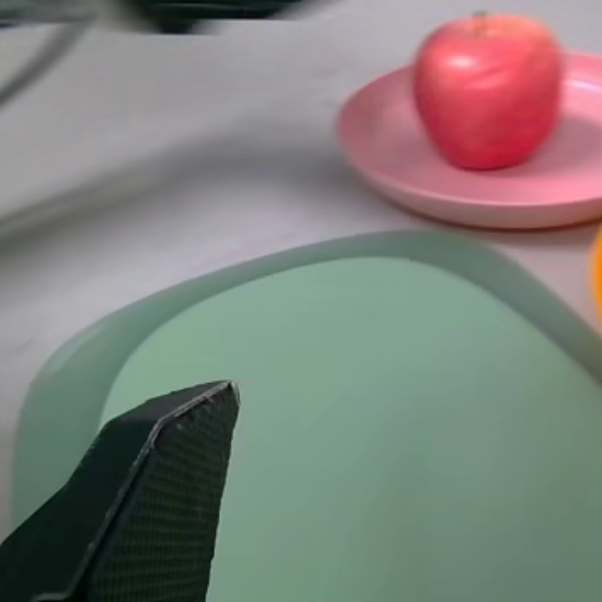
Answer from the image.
For this image, determine the depth of the apple at (490, 67).
12.6 inches
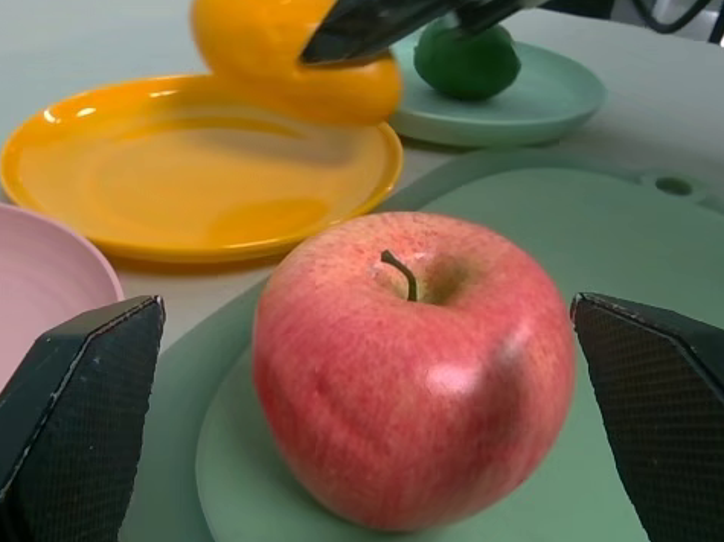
For this image, determine the depth of the apple at (415, 363).
4.6 inches
